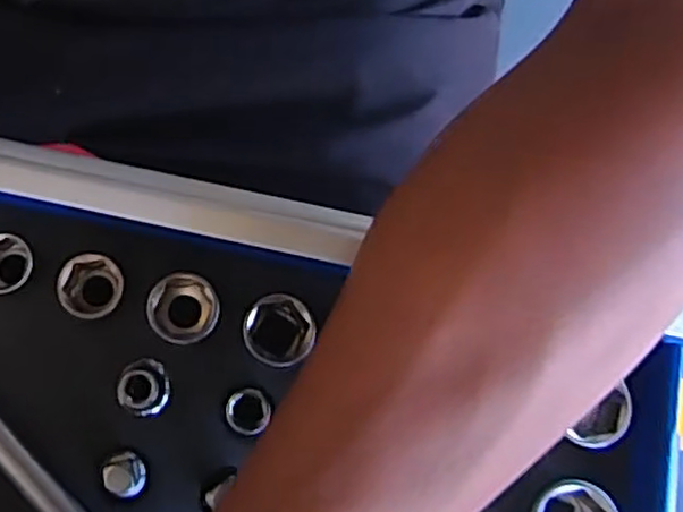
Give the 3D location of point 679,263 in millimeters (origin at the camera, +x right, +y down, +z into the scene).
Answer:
(91, 1, 219)

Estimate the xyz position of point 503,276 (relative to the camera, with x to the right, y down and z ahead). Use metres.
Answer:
(0.042, 0.005, 0.211)

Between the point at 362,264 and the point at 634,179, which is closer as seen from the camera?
the point at 634,179

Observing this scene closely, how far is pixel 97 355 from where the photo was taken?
28.9 centimetres

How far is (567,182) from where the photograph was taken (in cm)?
21.1

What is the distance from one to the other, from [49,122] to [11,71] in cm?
3.1

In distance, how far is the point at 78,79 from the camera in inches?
13.79

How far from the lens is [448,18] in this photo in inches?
14.96

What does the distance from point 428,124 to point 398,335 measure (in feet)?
0.624

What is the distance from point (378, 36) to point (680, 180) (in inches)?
7.32

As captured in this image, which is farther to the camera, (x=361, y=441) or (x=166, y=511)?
(x=166, y=511)

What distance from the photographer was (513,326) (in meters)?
0.213

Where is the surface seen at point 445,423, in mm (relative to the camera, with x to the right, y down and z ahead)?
(27, 44, 214)

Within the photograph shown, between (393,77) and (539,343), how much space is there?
0.190m

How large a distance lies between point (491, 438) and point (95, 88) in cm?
24.6

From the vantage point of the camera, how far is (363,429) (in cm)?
21.2

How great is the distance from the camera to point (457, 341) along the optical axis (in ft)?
0.698

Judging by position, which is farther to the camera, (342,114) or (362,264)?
(342,114)

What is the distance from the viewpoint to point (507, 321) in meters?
0.212

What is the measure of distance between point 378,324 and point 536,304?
0.042 metres

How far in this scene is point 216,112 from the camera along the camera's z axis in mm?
368

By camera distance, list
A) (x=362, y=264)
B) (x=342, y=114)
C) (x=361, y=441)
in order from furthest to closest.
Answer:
1. (x=342, y=114)
2. (x=362, y=264)
3. (x=361, y=441)

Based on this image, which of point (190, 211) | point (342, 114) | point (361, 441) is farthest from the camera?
point (342, 114)
